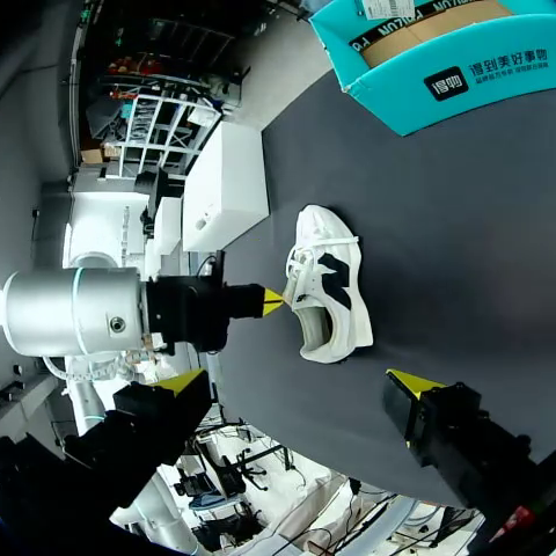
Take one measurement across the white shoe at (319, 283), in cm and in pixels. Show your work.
Real size ≈ 12.6 cm
Endpoints: (285, 289), (357, 278)
Size in pixels = √((357 - 285)² + (289 - 278)²) = 73 px
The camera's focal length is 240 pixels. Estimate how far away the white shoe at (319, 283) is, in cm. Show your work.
Distance from the camera = focal length × real size / size in pixels = 240 × 12.6 / 73 = 41.4 cm
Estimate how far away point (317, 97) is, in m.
0.470
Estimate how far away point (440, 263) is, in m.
0.308
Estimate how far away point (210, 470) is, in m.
1.520
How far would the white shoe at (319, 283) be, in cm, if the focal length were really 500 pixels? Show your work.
Distance from the camera = focal length × real size / size in pixels = 500 × 12.6 / 73 = 86.3 cm
